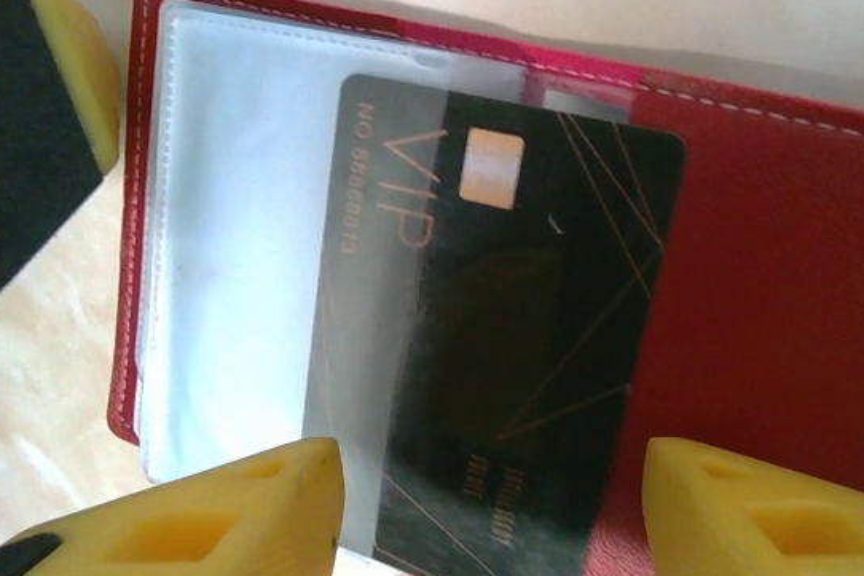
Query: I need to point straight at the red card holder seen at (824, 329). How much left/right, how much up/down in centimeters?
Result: To center the red card holder on the tool axis, the gripper moves 4 centimeters right and 2 centimeters up.
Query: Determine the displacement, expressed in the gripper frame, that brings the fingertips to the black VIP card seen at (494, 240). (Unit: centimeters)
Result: In the end effector's own frame, reaching the black VIP card takes a move of 0 centimeters right, 3 centimeters up and 2 centimeters forward.
